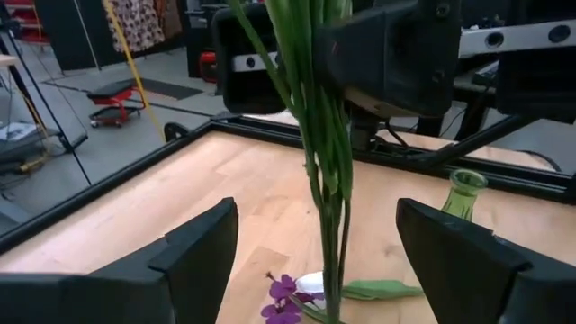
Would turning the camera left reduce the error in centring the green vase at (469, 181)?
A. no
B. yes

A. no

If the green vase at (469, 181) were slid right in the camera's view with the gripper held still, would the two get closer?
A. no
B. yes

A. no

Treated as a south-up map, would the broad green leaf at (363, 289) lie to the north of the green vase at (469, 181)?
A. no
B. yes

B. yes

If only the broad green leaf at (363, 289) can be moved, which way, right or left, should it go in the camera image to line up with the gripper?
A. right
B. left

B. left

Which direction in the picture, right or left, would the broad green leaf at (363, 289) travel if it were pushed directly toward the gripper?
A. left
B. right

A. left

